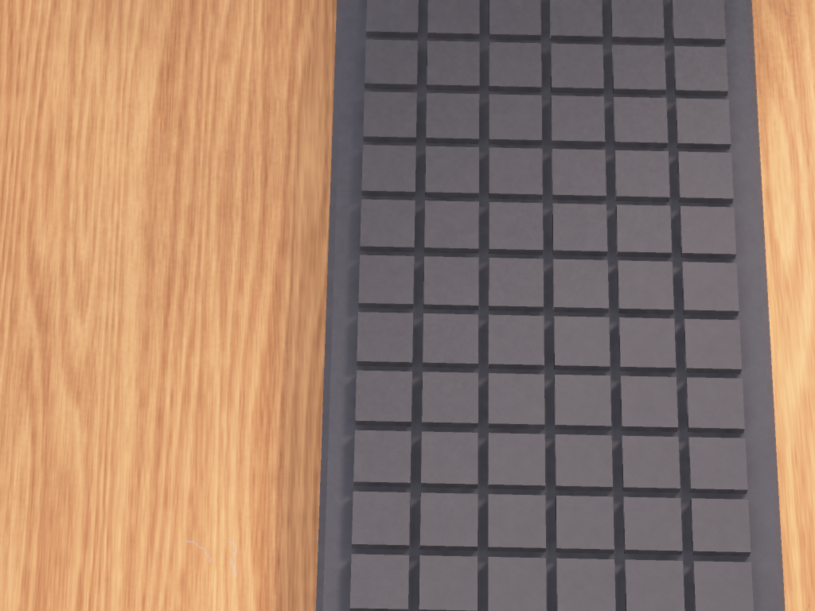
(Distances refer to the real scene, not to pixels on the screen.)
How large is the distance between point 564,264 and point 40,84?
17.7cm

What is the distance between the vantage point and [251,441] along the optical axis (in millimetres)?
768

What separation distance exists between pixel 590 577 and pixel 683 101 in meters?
0.160

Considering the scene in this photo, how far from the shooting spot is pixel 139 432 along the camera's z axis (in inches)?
30.27

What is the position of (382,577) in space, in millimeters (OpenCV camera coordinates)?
(-7, 75, 730)

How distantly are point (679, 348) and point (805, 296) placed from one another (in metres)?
0.050

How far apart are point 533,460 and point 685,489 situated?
0.044 m

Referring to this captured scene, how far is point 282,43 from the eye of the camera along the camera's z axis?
833mm

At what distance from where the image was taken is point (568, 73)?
2.655 ft

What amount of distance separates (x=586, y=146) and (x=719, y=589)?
0.148m

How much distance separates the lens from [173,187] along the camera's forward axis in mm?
808

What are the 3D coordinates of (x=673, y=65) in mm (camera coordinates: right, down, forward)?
(82, -74, 815)

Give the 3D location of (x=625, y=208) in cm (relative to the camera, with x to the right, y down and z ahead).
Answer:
(6.5, -2.9, 78.7)

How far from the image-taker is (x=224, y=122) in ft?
2.687

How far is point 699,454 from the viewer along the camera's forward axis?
0.749 metres

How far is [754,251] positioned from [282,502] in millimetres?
159

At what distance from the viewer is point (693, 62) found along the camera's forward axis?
2.664ft

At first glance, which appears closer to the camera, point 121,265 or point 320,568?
point 320,568

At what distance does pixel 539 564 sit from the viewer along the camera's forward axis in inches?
28.86

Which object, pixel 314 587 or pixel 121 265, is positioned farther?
pixel 121 265
